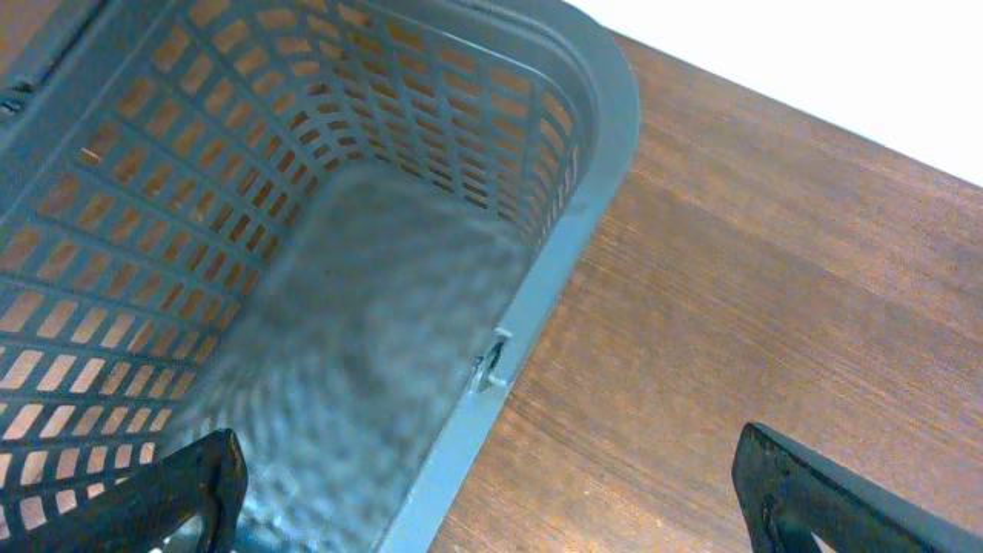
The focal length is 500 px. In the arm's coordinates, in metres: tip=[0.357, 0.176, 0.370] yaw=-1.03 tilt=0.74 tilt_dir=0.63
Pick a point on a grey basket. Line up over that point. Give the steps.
Grey basket: pixel (212, 307)
Going straight down, the gripper lands at: (524, 427)
Gap right in the picture ~ -0.273 m
Gap up in the picture ~ 0.097 m
Picture right, in the arm's axes = (cos(yaw), sin(yaw)) = (cos(-1.03), sin(-1.03)) = (0.515, -0.857)
Picture up, in the arm's axes = (-sin(yaw), cos(yaw)) = (0.857, 0.515)
Move = gap right * picture right + gap up * picture up = -0.273 * (0.515, -0.857) + 0.097 * (0.857, 0.515) = (-0.057, 0.284) m
Target = tip + move = (0.357, 0.176) + (-0.057, 0.284) = (0.300, 0.460) m
Length of the move = sqrt((-0.057)**2 + 0.284**2) = 0.290 m
Lined up before moving (within 0.02 m)? 0.290 >= 0.02, so no
